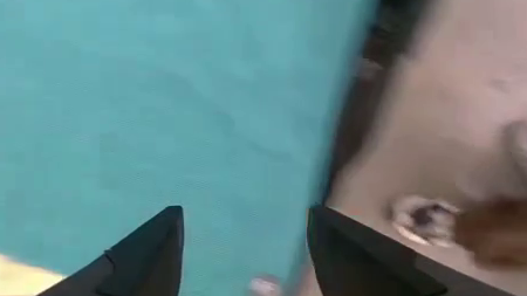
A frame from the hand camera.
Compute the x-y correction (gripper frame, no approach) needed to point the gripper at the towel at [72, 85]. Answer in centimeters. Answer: left by 8.9 / up by 2.3
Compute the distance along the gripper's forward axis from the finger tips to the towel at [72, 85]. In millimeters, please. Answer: 112
